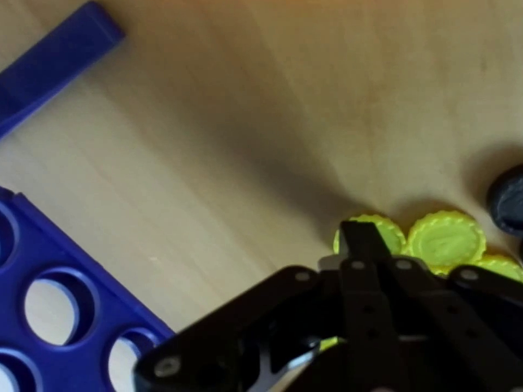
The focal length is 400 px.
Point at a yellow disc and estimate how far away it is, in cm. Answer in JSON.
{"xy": [447, 241], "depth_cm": 16.8}
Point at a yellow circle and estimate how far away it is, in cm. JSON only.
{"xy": [507, 263], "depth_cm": 17.1}
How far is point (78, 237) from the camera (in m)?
0.208
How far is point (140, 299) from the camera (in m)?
0.228
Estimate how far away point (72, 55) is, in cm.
13.9
